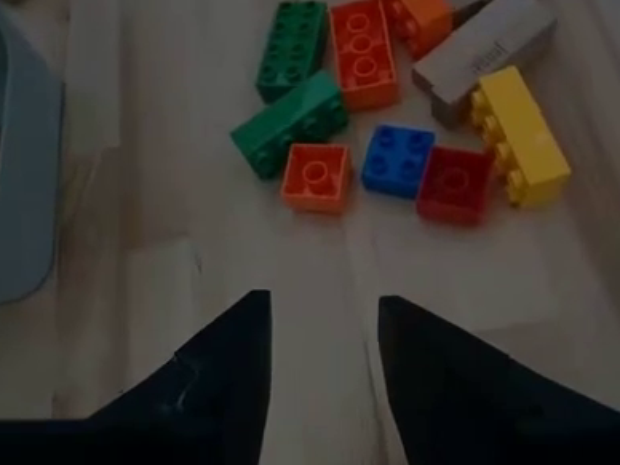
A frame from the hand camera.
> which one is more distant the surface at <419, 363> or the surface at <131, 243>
My answer is the surface at <131, 243>.
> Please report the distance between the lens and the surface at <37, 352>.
Roughly 308 millimetres.
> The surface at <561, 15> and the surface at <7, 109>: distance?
roughly 334 millimetres
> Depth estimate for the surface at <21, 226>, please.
The surface at <21, 226> sits about 301 millimetres away.
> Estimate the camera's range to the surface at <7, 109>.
Approximately 302 millimetres.
